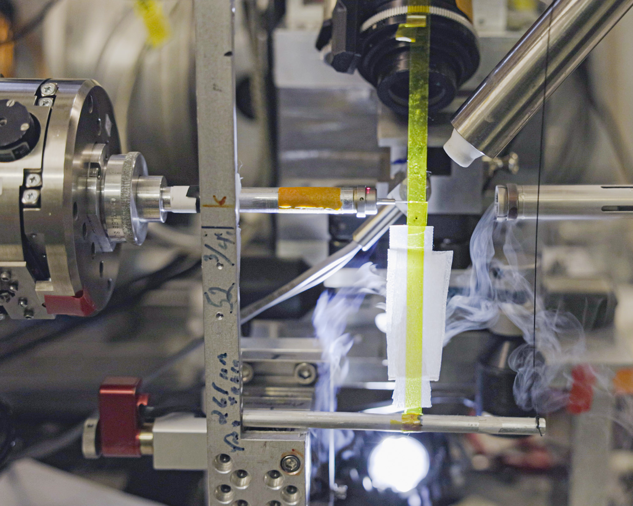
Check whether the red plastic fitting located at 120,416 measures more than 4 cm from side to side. no
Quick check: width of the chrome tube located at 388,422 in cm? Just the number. 0.5
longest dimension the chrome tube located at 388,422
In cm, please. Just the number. 10.6
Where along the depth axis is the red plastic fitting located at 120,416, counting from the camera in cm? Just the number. 25.8
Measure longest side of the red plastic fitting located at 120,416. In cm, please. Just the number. 3.3
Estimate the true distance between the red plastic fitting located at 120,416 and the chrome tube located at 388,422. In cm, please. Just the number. 11.3
